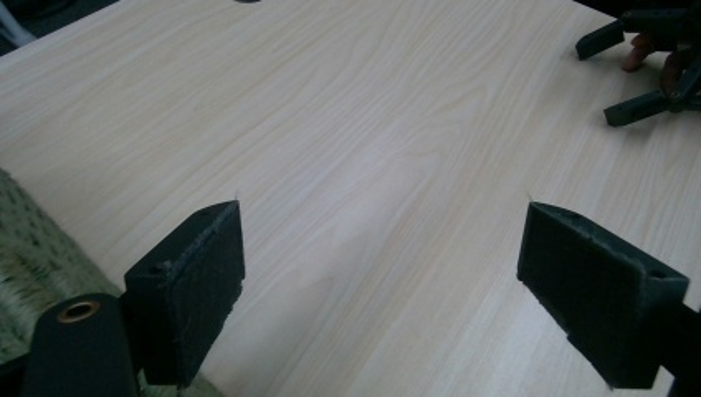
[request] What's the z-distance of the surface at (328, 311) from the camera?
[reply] approx. 22.9 centimeters
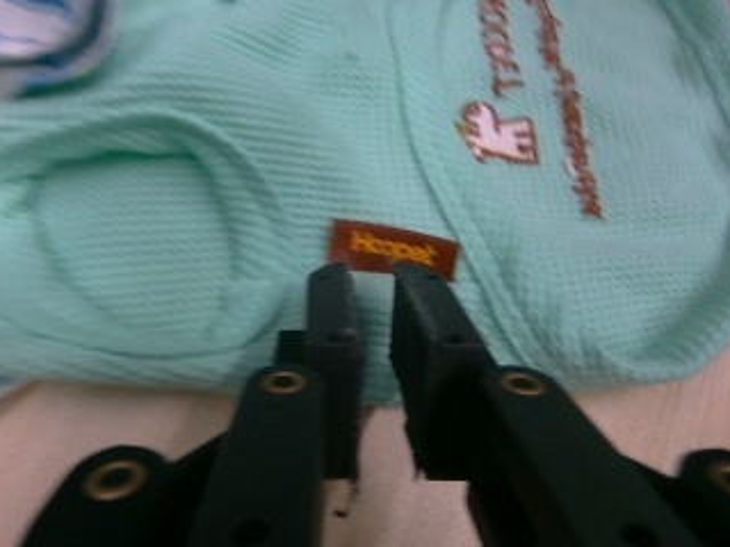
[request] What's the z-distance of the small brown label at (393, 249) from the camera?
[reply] approx. 10.9 centimeters
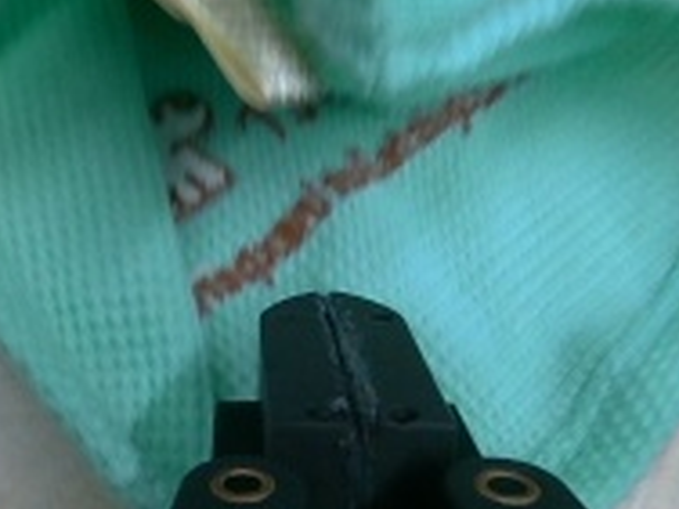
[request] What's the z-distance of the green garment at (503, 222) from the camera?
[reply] approx. 11.9 centimeters
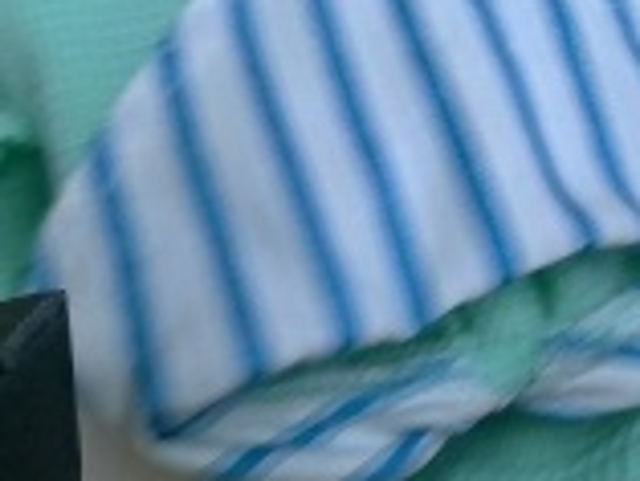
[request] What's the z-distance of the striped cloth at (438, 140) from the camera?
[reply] approx. 13.4 centimeters
